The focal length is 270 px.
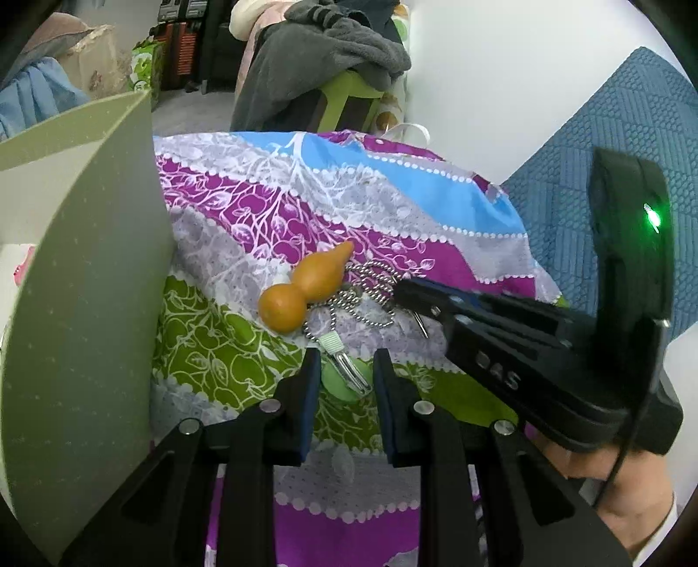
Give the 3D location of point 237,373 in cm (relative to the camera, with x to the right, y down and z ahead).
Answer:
(-5.7, 4.5, 12.8)

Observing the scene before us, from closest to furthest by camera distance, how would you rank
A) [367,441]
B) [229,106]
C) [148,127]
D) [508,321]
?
[148,127] < [508,321] < [367,441] < [229,106]

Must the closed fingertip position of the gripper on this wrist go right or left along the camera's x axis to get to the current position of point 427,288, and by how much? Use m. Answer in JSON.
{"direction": "right", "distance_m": 0.047}

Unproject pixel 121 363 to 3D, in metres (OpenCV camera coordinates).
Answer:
(-0.086, 0.029, 0.073)

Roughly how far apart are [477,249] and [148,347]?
0.31 metres

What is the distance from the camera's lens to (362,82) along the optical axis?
47.1 centimetres

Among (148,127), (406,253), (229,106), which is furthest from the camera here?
(229,106)

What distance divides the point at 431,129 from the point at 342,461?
0.73 metres

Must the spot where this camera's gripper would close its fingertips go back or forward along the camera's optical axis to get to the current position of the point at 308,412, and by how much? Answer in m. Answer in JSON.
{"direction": "back", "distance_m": 0.047}

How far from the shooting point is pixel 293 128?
2.020 ft

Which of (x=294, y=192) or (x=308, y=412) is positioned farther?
(x=294, y=192)

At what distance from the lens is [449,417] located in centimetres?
7.1

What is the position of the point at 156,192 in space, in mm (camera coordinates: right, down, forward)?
(-91, -46, 100)

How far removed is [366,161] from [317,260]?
152mm

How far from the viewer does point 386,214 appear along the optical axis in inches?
8.96

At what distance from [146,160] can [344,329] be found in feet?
0.48

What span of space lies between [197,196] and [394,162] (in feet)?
0.67

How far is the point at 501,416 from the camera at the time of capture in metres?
0.18

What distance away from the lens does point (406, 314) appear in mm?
199

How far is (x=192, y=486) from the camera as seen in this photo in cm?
4.5

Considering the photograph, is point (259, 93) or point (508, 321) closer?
point (508, 321)

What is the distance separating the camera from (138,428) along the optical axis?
0.08 m

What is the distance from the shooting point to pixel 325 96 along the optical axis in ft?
1.60

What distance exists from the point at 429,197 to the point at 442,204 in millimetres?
17

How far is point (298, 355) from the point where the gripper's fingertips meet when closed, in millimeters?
29

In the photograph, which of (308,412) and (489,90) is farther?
(489,90)

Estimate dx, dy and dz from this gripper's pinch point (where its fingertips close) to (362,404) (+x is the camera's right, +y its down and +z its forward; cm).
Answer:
(0.9, 3.1, 1.0)
